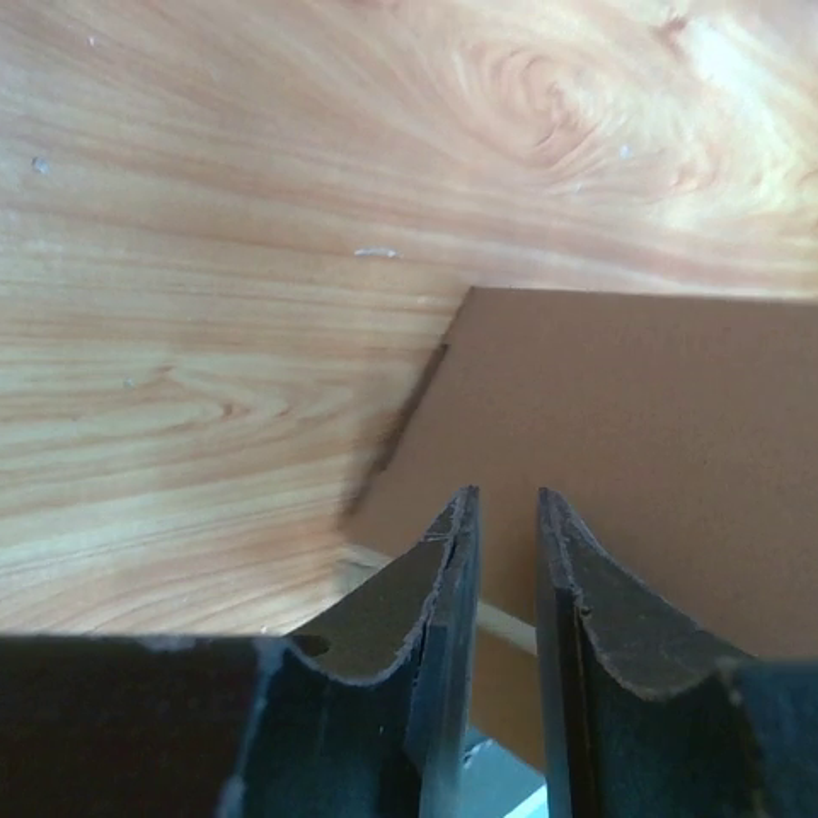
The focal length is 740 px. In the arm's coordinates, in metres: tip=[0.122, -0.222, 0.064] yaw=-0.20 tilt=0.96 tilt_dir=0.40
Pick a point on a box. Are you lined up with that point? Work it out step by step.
Box: pixel (762, 435)
Spot straight below the gripper: (322, 421)
Gap right in the image: about 0.028 m
Gap up in the image: about 0.017 m
Image right, in the arm's axes = (cos(yaw), sin(yaw)) = (cos(-0.20), sin(-0.20)) = (0.980, -0.199)
Image up, in the arm's axes = (-sin(yaw), cos(yaw)) = (0.199, 0.980)
Move = gap right * image right + gap up * image up = 0.028 * (0.980, -0.199) + 0.017 * (0.199, 0.980) = (0.031, 0.011) m
New position = tip + move = (0.122, -0.222) + (0.031, 0.011) = (0.153, -0.211) m
Distance to move = sqrt(0.031^2 + 0.011^2) = 0.033 m
Lined up (within 0.02 m)? 0.033 >= 0.02, so no
